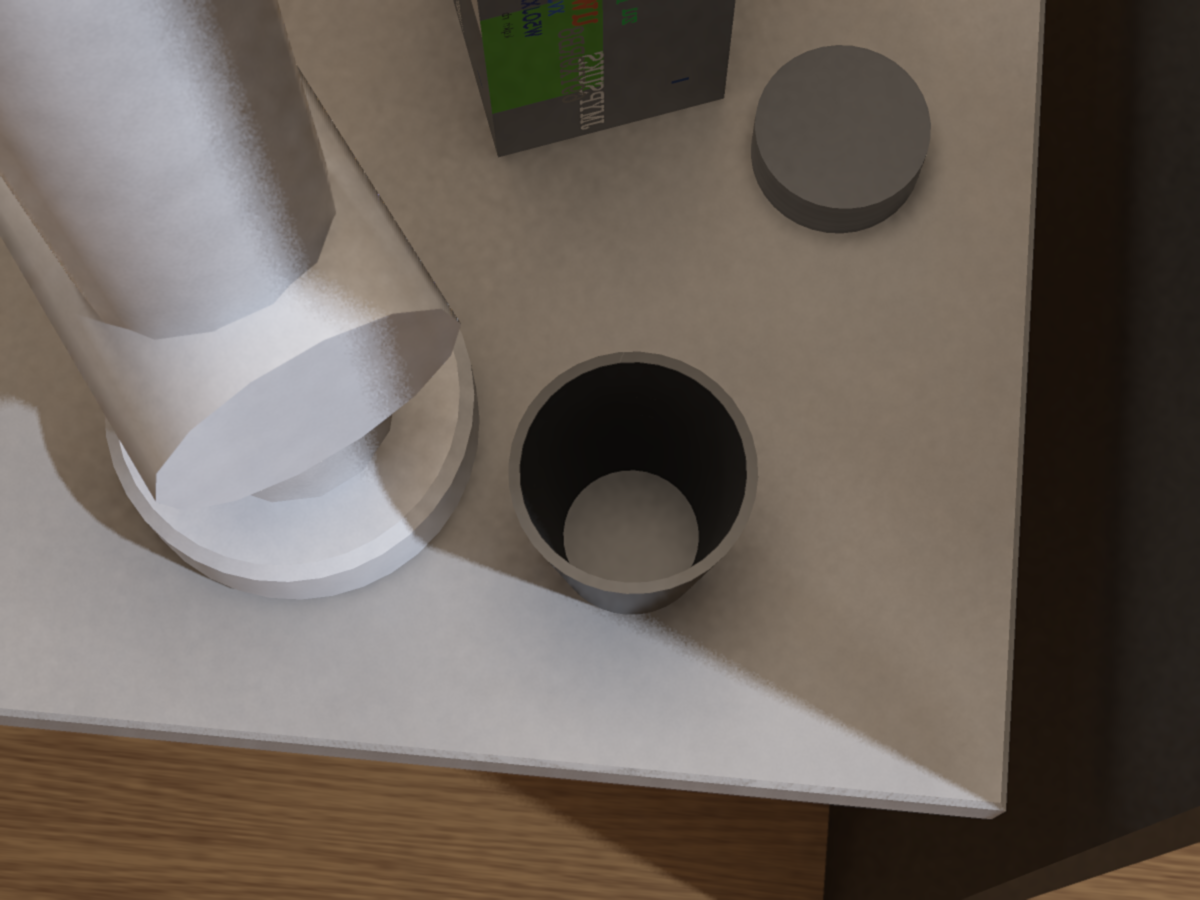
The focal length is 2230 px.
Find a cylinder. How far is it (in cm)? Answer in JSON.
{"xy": [839, 138], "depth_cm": 68.9}
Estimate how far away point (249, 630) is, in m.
0.673
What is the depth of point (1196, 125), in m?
0.592
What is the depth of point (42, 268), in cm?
51.9
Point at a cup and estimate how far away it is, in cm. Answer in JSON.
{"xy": [633, 478], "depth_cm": 68.0}
